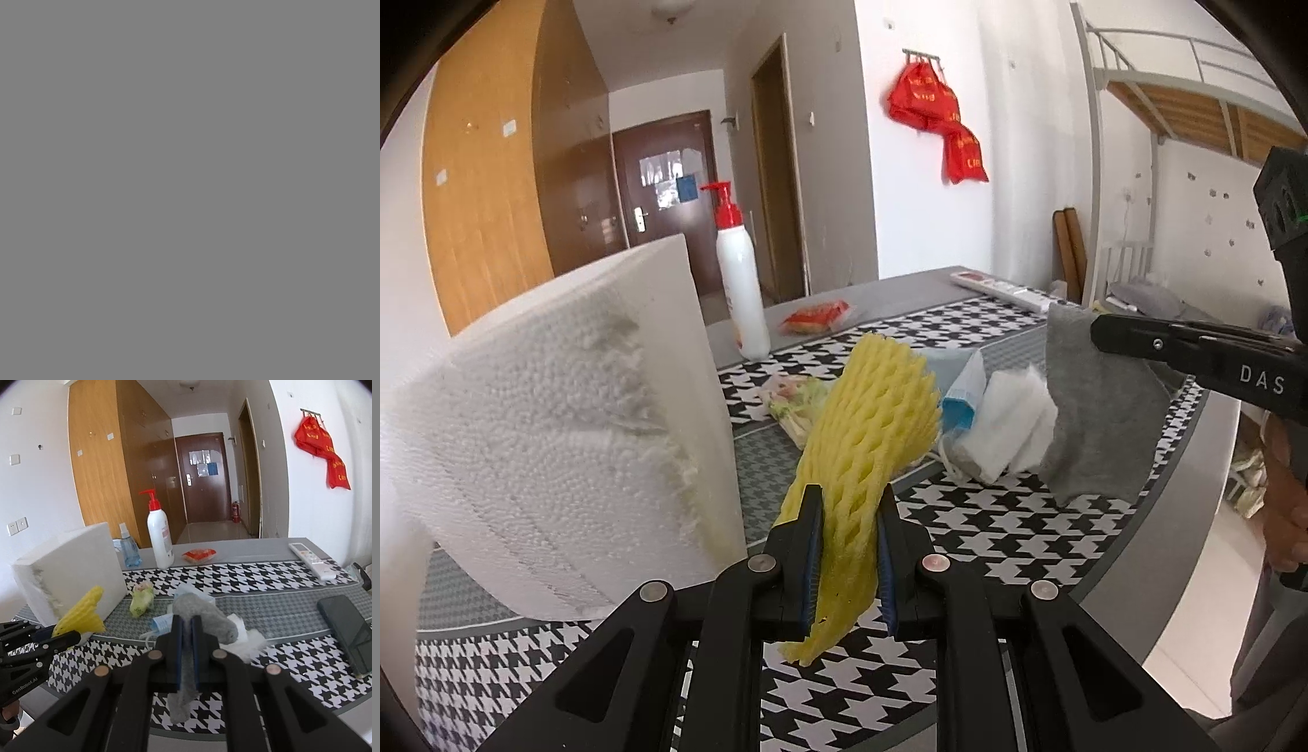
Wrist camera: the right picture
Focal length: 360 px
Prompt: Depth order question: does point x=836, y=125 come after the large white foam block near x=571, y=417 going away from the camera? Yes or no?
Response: Yes

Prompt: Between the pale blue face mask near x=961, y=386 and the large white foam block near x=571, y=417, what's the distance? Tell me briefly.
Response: It's about 19.8 centimetres.

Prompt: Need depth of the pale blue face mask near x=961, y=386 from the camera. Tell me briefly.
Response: About 21.0 centimetres.

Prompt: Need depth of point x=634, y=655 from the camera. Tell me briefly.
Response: I'd estimate 4.4 centimetres.

